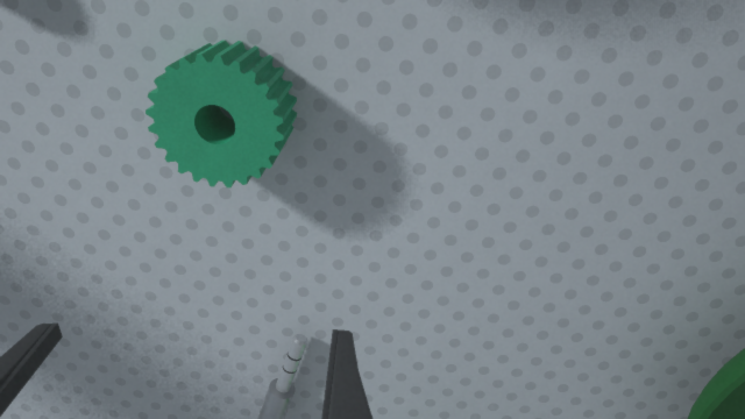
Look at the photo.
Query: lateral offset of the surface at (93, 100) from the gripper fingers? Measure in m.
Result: 0.058 m left.
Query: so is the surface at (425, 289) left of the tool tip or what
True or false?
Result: False.
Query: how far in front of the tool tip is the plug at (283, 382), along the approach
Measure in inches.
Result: 2.9 in.
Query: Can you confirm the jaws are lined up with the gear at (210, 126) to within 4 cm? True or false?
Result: True.
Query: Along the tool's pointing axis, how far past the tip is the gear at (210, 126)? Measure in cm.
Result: 7.0 cm.
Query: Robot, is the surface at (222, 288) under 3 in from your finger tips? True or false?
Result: False.
